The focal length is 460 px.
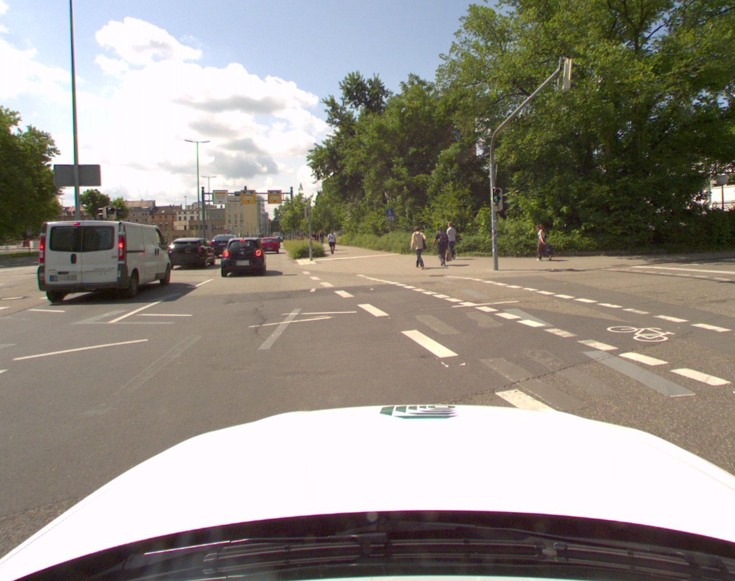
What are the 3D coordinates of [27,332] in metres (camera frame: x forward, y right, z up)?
(8.31, -5.51, -0.61)

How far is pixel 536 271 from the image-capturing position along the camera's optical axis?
16.4m

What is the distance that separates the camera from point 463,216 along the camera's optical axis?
83.2 feet

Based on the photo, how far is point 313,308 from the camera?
9.48 meters

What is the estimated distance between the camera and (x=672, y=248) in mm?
20876

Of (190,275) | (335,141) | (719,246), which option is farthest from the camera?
(335,141)

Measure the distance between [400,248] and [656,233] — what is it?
14.2 metres

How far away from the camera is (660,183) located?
2088 cm

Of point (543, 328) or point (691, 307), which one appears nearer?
point (543, 328)

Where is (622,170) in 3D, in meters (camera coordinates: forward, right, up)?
(21.90, 13.15, 5.99)

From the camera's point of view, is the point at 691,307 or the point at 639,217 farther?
the point at 639,217

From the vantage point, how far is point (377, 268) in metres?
20.2

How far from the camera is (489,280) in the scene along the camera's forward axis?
13.3 m

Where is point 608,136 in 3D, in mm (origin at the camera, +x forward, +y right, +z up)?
(20783, 11853, 7395)

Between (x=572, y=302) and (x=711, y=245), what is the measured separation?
18395mm

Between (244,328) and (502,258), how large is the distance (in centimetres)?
1632

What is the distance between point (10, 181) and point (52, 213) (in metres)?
16.1

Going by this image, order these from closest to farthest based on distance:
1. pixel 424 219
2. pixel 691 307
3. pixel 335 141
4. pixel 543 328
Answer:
pixel 543 328 → pixel 691 307 → pixel 424 219 → pixel 335 141

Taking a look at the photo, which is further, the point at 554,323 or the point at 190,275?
the point at 190,275

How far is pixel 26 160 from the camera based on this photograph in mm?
48930

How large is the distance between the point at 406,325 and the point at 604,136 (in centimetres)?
1955

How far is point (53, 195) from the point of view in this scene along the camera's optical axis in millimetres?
51192

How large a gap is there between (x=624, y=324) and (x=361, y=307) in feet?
15.6
